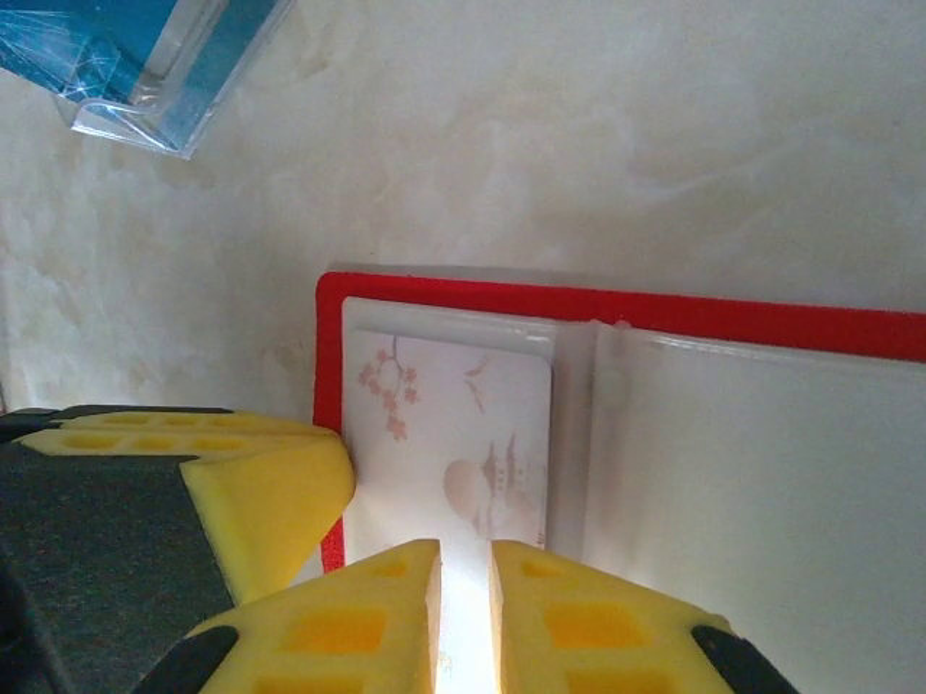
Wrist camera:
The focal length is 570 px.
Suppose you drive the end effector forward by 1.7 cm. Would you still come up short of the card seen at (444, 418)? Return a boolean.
true

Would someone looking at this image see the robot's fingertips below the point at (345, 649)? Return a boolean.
false

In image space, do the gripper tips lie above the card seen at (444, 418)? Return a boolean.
false

